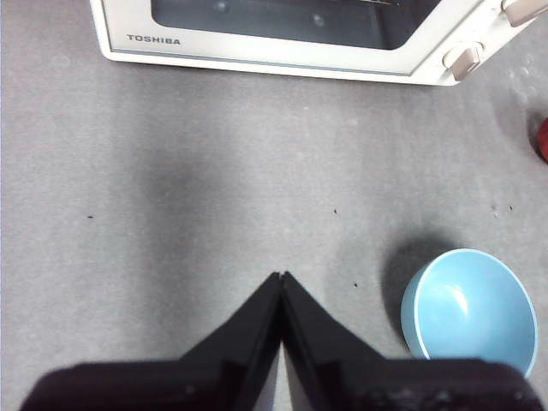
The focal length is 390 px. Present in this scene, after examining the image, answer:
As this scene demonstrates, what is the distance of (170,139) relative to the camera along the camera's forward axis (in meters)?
0.360

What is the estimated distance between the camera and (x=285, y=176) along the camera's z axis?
38.0cm

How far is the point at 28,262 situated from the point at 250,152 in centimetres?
20.5

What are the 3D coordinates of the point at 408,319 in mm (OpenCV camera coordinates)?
(109, 97, 333)

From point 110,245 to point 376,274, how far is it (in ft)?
0.789

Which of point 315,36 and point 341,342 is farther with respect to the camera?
point 315,36

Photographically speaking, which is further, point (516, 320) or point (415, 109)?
point (415, 109)

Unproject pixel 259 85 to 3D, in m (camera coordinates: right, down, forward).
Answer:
(-0.022, -0.126, 0.404)

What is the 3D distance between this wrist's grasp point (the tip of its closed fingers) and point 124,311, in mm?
227

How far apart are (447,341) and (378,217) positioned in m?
0.134

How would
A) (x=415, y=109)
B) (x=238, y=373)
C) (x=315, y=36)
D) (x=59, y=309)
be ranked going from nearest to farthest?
(x=238, y=373) → (x=59, y=309) → (x=315, y=36) → (x=415, y=109)

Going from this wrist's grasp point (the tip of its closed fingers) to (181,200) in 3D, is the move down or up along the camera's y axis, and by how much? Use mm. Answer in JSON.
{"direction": "up", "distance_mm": 34}

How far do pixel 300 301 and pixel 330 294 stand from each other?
0.850ft

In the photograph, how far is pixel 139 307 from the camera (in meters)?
0.310

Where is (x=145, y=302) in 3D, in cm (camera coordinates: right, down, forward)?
(-10.8, 7.7, 31.2)

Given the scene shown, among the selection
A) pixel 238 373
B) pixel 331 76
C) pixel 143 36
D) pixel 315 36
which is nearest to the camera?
pixel 238 373

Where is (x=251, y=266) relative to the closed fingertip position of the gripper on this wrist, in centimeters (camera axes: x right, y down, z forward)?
(-2.7, 2.4, 22.1)

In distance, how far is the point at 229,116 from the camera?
38.3 centimetres

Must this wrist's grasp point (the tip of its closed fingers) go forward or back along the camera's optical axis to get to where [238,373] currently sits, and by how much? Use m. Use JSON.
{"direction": "back", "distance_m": 0.055}

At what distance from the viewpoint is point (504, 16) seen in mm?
334

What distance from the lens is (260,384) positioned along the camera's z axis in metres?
0.088

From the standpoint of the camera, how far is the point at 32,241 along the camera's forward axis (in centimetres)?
30.4

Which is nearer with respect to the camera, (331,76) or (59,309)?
(59,309)

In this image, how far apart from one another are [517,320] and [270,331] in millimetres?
345

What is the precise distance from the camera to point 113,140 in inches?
13.60

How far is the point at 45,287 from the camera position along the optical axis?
0.297 m

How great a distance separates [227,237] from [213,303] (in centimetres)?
5.8
